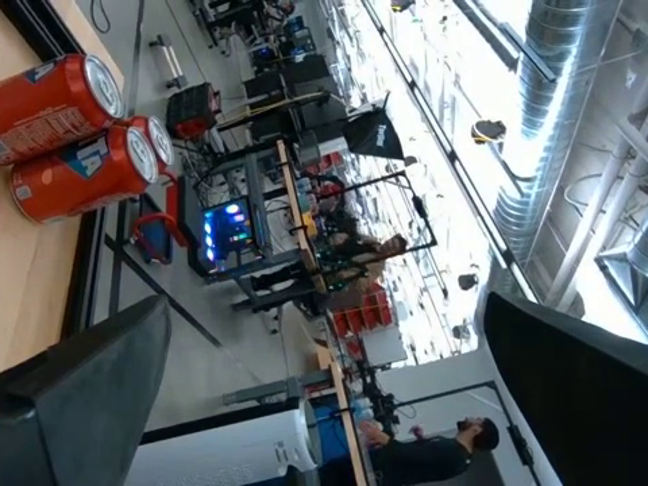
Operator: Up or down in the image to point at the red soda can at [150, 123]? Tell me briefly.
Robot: Looks like up.
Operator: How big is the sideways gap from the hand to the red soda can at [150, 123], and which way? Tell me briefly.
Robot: Approximately 14.3 centimetres left.
